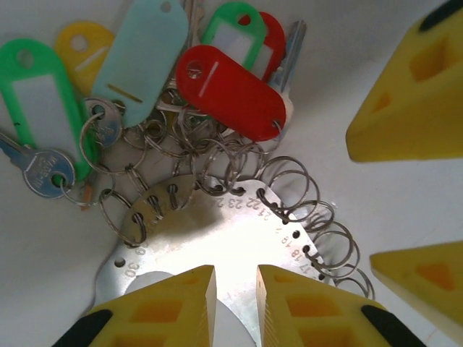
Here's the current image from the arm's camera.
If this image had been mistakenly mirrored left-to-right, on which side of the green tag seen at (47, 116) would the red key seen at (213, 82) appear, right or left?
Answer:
left
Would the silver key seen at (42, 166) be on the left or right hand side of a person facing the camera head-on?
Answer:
right
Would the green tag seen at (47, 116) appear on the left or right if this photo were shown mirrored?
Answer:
right
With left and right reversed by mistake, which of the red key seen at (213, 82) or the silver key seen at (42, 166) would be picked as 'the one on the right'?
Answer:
the silver key
